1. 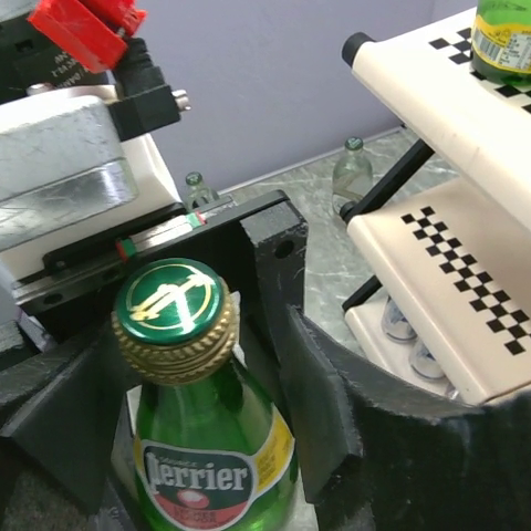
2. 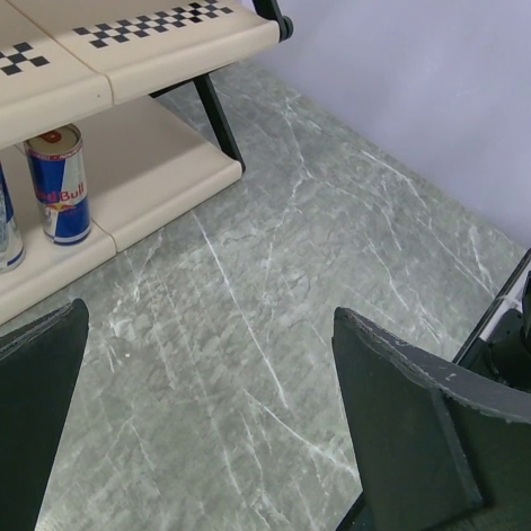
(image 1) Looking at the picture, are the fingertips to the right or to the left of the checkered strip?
left
